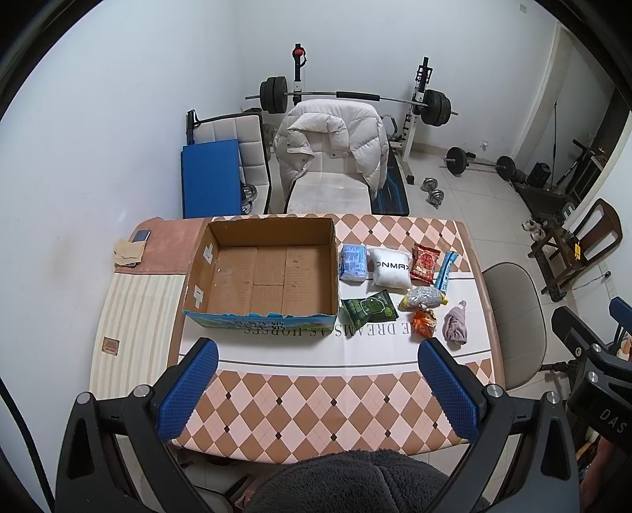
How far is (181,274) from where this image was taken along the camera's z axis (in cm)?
63.6

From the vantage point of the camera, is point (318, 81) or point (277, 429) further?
point (318, 81)

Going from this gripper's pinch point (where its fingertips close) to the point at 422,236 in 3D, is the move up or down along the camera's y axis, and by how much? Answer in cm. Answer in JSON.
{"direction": "up", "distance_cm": 13.2}

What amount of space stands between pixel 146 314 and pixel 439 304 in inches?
32.52

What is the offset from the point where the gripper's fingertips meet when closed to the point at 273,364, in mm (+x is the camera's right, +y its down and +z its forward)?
(-107, 188, 386)

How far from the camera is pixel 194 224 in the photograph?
0.737 m

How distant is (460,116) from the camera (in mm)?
1765

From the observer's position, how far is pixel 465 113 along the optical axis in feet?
5.622

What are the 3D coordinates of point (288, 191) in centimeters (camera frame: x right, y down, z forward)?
(-18.0, -44.2, 135.5)

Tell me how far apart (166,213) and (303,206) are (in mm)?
678

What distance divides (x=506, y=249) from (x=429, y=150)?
1329 mm

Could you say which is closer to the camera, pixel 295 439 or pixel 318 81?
pixel 295 439

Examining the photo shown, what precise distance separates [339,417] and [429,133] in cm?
255.6

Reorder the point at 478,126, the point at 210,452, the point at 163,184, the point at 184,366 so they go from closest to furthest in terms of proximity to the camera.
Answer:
the point at 184,366
the point at 210,452
the point at 163,184
the point at 478,126

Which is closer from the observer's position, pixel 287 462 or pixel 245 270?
pixel 287 462

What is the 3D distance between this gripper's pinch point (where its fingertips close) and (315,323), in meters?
0.384

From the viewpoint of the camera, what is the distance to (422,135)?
2055mm

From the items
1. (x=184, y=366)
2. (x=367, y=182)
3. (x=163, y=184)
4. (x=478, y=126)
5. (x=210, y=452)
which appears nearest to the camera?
(x=184, y=366)

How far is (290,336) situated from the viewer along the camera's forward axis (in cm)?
55.3

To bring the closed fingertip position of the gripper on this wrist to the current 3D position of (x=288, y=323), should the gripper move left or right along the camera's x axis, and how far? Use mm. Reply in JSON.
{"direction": "left", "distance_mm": 66}

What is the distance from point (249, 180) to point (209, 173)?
10.06 inches

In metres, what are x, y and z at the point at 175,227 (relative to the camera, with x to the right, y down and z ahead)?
(-0.504, -0.139, 0.731)

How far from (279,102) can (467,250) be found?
5.381ft

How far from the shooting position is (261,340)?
0.546 metres

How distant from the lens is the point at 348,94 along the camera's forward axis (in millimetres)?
1501

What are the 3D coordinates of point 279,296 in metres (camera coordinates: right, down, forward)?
(-0.100, 0.074, 0.598)

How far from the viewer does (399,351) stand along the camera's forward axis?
53.0 centimetres
